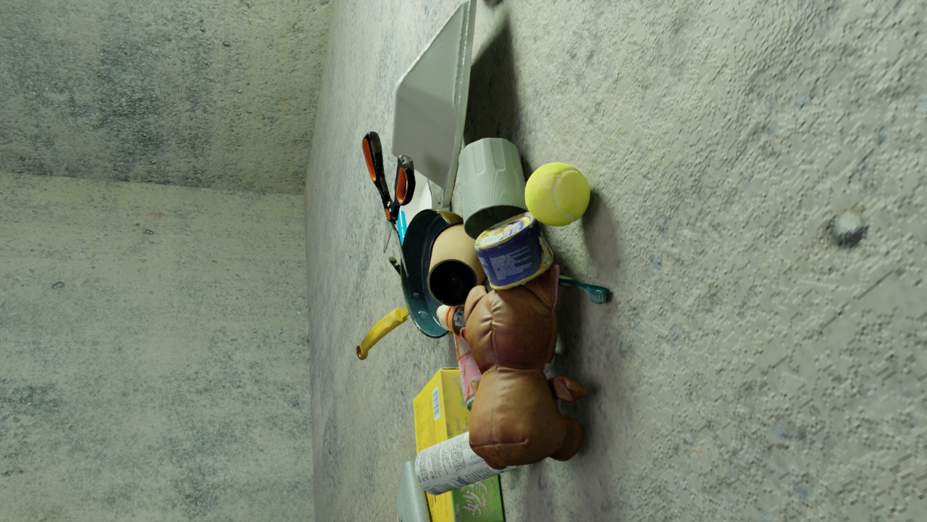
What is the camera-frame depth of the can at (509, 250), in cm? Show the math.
Edges: (482, 267), (545, 237)
Real size across the view: about 7.5 cm
Apparent size = sqrt((545 - 482)^2 + (267 - 237)^2) = 70 px
Focal length: about 660 px
Distance from the camera = focal length * real size / apparent size = 660 * 7.5 / 70 = 70.7 cm
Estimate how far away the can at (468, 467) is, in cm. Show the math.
Edges: (434, 494), (516, 466)
Real size across the view: about 10.3 cm
Apparent size = sqrt((516 - 434)^2 + (494 - 466)^2) = 87 px
Distance from the camera = focal length * real size / apparent size = 660 * 10.3 / 87 = 78.1 cm
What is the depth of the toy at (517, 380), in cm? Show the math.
Edges: (508, 289), (532, 464)
Real size across the view: about 18.3 cm
Apparent size = sqrt((532 - 508)^2 + (464 - 289)^2) = 177 px
Distance from the camera = focal length * real size / apparent size = 660 * 18.3 / 177 = 68.2 cm
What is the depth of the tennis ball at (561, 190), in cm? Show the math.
Edges: (524, 194), (590, 194)
Real size across the view: about 6.7 cm
Apparent size = 590 - 524 = 66 px
Distance from the camera = focal length * real size / apparent size = 660 * 6.7 / 66 = 67.0 cm
